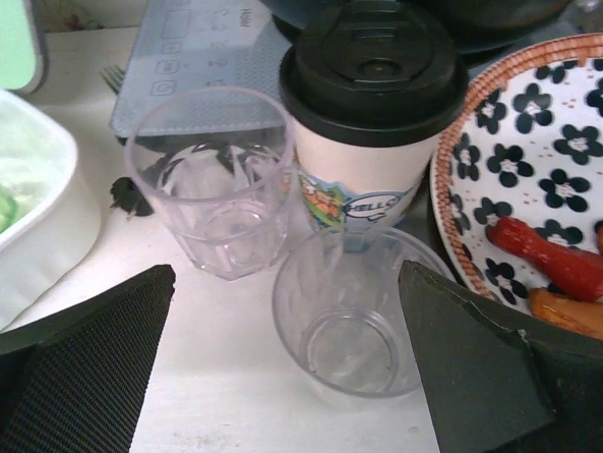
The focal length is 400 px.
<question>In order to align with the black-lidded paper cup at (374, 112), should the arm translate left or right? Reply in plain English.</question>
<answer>That's right.</answer>
